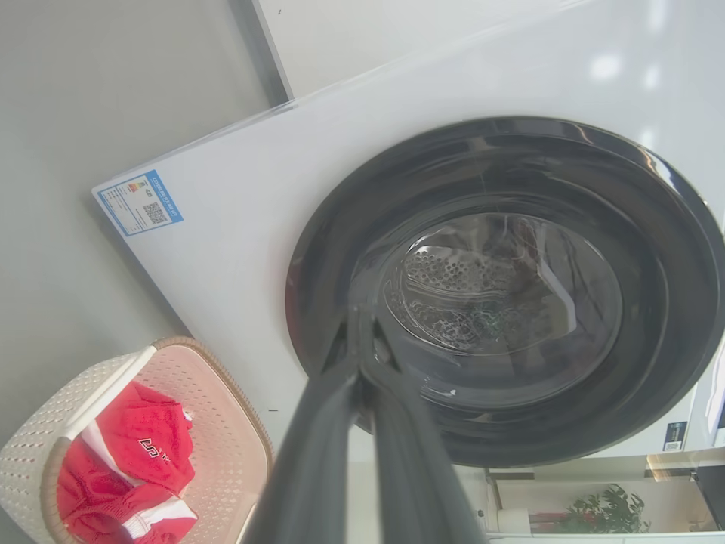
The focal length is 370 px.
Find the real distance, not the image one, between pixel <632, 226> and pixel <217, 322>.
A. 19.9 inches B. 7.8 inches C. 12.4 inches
A.
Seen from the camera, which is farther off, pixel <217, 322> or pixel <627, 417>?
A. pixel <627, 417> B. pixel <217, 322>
B.
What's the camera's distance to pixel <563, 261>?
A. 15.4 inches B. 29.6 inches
A.
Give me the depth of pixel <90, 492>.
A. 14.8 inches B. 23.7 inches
A.
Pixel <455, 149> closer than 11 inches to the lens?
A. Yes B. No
B.
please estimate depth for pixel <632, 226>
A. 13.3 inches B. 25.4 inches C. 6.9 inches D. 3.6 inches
A.
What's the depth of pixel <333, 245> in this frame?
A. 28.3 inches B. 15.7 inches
B.
